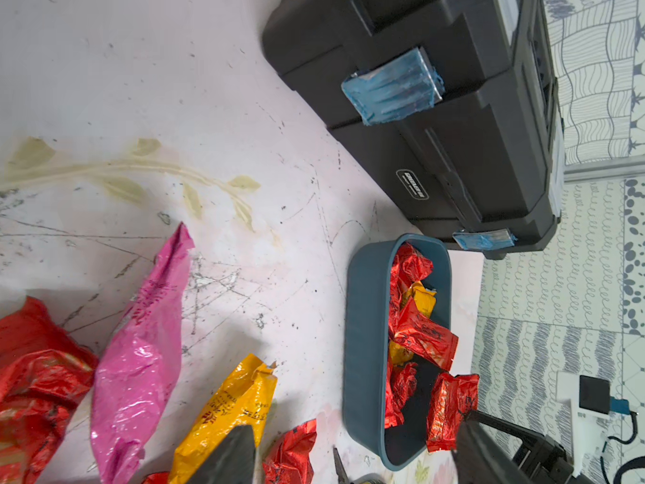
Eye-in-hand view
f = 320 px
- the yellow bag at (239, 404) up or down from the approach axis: down
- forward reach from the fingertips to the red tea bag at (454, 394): 21.4 cm
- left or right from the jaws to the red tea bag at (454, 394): right
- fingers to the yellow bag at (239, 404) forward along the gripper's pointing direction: 10.1 cm
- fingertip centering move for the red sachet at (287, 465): left 5.6 cm, down 16.9 cm
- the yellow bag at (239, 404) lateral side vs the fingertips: left
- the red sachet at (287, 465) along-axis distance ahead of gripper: 10.0 cm
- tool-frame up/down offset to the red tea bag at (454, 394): down 21.9 cm
